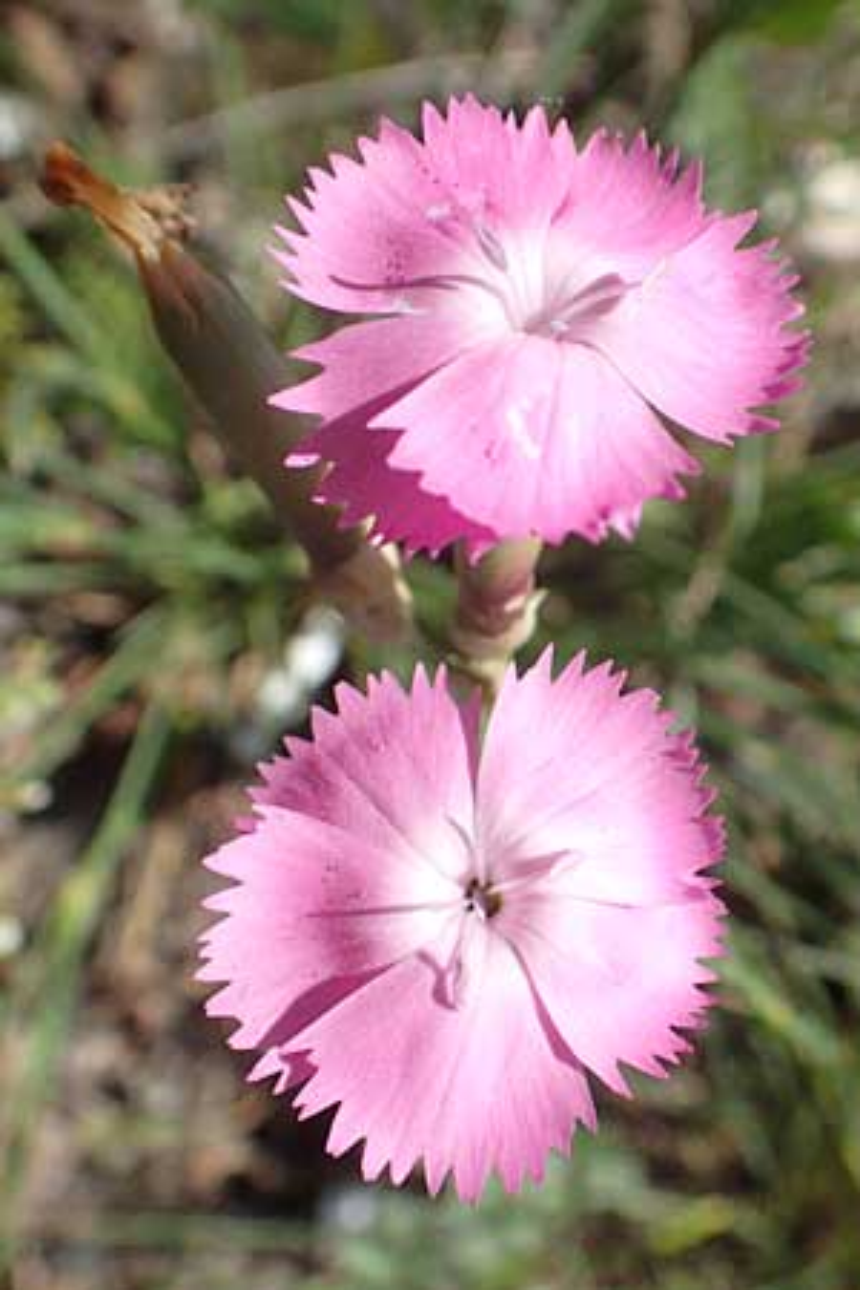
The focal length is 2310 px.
(1) From where this photo was taken, how far away is the papery brown bud sheath at (230, 379)? [centimetres] Just the number.
Solution: 11.0
(2) how far away is the pink flower at (471, 918) from the camera in this shot
[centimetres] Just the number.
Solution: 10.9
(3) Measure the papery brown bud sheath at (230, 379) to the pink flower at (471, 918), straight line. [centimetres] Just the number.
Solution: 2.8
(4) Any idea how far the point at (634, 290) is from the pink petal at (534, 440)? [centimetres] Just the number.
Solution: 1.0
